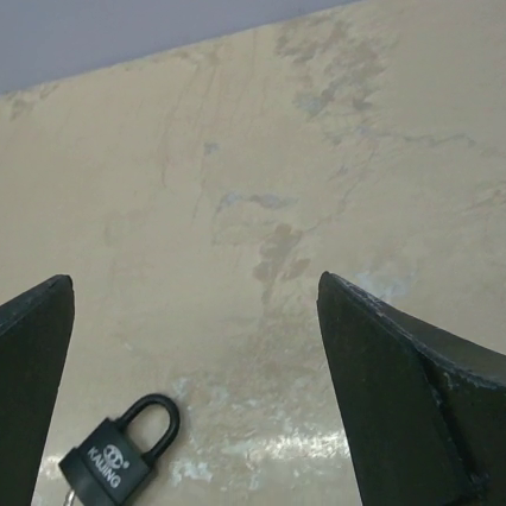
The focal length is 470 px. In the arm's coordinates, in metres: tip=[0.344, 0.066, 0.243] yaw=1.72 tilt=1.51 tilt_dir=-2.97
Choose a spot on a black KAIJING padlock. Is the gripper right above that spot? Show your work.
Black KAIJING padlock: pixel (106, 470)
Spot straight below the gripper: (289, 436)
Gap right in the picture ≈ -0.124 m
Gap up in the picture ≈ -0.022 m
Picture right, in the arm's axes = (cos(yaw), sin(yaw)) = (cos(1.72), sin(1.72)) = (-0.149, 0.989)
Picture up, in the arm's axes = (-sin(yaw), cos(yaw)) = (-0.989, -0.149)
Move = gap right × picture right + gap up × picture up = -0.124 × (-0.149, 0.989) + (-0.022) × (-0.989, -0.149) = (0.040, -0.119) m
New position = tip + move = (0.344, 0.066) + (0.040, -0.119) = (0.384, -0.053) m
Distance to move = √(0.040² + (-0.119)²) = 0.126 m
Lined up (within 0.02 m)? 0.126 ≥ 0.02, so no
